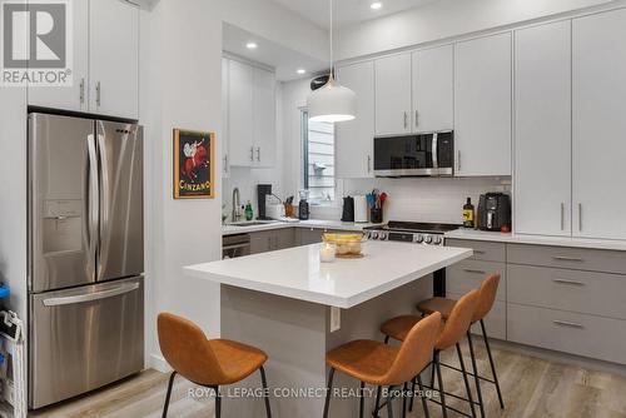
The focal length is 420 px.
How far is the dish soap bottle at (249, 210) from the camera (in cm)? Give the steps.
Endpoints: (248, 200), (249, 220)
Actual size ≈ 23.0 cm
Size in the image = sqrt((249 - 248)^2 + (220 - 200)^2) = 20 px
Depth = focal length * actual size / size in the image = 420 * 23.0 / 20 = 483.0 cm
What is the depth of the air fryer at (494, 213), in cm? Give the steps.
Endpoints: (494, 191), (494, 231)
Actual size ≈ 34.9 cm
Size in the image = 231 - 191 = 40 px
Depth = focal length * actual size / size in the image = 420 * 34.9 / 40 = 366.4 cm
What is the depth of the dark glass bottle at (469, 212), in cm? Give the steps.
Endpoints: (468, 196), (468, 227)
Actual size ≈ 29.1 cm
Size in the image = 227 - 196 = 31 px
Depth = focal length * actual size / size in the image = 420 * 29.1 / 31 = 394.3 cm
